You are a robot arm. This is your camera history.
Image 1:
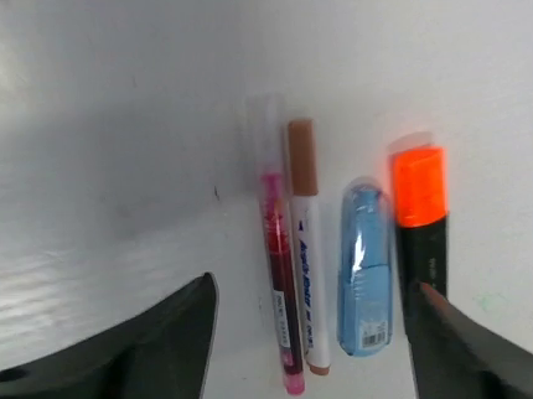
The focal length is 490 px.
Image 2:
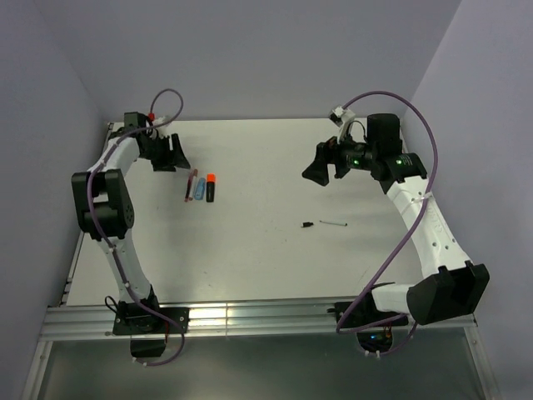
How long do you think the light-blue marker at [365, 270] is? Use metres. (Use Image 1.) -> About 0.086 metres
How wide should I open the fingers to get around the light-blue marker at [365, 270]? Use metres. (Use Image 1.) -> About 0.025 metres
